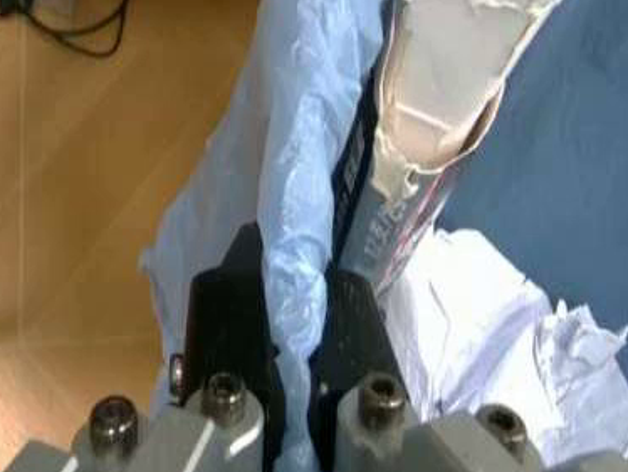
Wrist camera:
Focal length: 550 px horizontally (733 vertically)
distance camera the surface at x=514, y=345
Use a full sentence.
From where the picture was taken, the surface at x=514, y=345 is about 0.247 m away.
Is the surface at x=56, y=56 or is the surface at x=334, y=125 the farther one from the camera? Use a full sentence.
Of the surface at x=56, y=56 and the surface at x=334, y=125, the one farther from the camera is the surface at x=56, y=56.
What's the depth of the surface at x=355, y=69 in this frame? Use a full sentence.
The distance between the camera and the surface at x=355, y=69 comes out to 0.119 m.
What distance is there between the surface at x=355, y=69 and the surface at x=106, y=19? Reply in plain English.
Straight-line distance, the surface at x=355, y=69 to the surface at x=106, y=19: 0.942 m.
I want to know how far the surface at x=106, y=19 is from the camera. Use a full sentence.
The estimated depth of the surface at x=106, y=19 from the camera is 0.939 m.
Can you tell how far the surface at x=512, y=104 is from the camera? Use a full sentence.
From the lens, the surface at x=512, y=104 is about 0.223 m away.
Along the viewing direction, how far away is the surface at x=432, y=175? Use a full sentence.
Relative to the camera, the surface at x=432, y=175 sits at a depth of 0.132 m.
